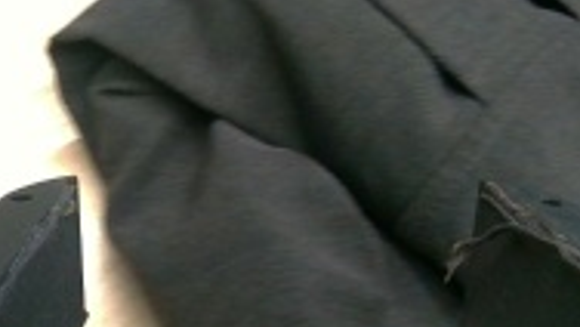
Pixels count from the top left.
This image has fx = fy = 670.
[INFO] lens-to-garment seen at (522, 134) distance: 16.4 cm
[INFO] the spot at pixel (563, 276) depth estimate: 8.3 cm
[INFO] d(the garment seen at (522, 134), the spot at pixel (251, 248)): 7.0 cm
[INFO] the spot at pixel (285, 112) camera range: 17.3 cm
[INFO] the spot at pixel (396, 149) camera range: 16.2 cm
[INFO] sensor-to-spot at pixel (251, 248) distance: 15.2 cm
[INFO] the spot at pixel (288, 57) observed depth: 16.8 cm
